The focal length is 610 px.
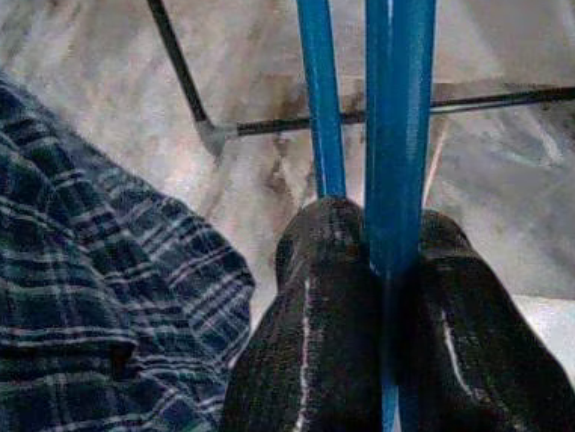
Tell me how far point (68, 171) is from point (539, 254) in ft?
2.243

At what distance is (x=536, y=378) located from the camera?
0.060 m

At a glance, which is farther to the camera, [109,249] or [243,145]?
[243,145]

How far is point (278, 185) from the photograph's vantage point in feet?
2.803

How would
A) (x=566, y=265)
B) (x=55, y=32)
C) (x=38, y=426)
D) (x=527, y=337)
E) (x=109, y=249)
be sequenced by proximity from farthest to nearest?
(x=55, y=32)
(x=566, y=265)
(x=109, y=249)
(x=38, y=426)
(x=527, y=337)

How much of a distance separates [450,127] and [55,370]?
734 millimetres

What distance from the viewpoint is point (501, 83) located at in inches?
32.73

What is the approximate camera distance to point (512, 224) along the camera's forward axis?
791mm

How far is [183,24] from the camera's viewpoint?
0.937 metres

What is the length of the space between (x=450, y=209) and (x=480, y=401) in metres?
0.777

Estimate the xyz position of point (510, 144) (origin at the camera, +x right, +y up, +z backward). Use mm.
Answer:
(307, 98, -813)

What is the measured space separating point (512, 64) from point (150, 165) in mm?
536

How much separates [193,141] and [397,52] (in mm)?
841

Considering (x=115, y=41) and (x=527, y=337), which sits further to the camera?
(x=115, y=41)

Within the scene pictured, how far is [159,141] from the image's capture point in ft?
2.949

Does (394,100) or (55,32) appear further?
(55,32)

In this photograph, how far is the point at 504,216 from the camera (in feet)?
2.607

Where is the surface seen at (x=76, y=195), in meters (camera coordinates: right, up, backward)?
(-0.079, 0.008, -0.233)

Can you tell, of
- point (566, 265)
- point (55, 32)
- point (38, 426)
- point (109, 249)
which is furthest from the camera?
point (55, 32)

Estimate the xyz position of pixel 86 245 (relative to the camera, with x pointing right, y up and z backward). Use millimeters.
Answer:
(-73, -11, -229)

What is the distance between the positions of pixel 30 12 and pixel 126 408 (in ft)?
3.128

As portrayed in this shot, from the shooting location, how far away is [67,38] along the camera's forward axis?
964 millimetres

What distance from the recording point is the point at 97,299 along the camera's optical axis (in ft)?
0.652
